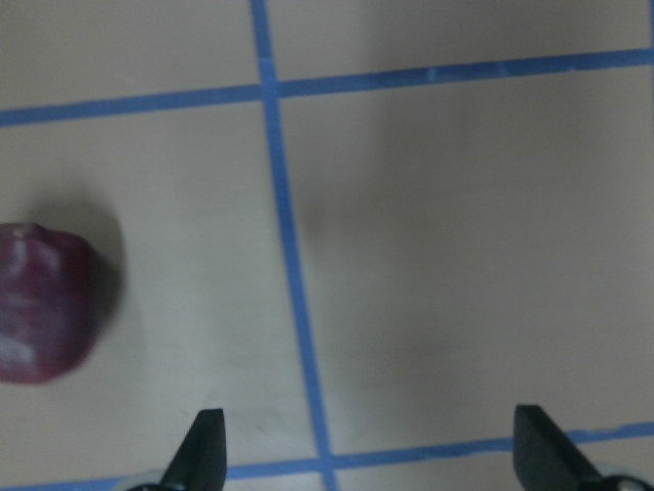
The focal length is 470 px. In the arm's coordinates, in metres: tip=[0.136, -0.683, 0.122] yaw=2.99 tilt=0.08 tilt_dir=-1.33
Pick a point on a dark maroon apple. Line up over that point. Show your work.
Dark maroon apple: at (48, 329)
Going straight down, the gripper lands at: (358, 332)
Offset right in the image ≈ -0.173 m
Offset up in the image ≈ 0.011 m
Image right, in the arm's axes = (cos(yaw), sin(yaw)) = (cos(2.99), sin(2.99)) = (-0.989, 0.151)
Image up, in the arm's axes = (-sin(yaw), cos(yaw)) = (-0.151, -0.989)
Move = offset right · image right + offset up · image up = -0.173 · (-0.989, 0.151) + 0.011 · (-0.151, -0.989) = (0.169, -0.037) m
New position = tip + move = (0.136, -0.683) + (0.169, -0.037) = (0.305, -0.720) m
Length of the move = √(0.169² + (-0.037)²) = 0.173 m
Lined up to begin with (within 0.02 m)? 0.173 ≥ 0.02, so no
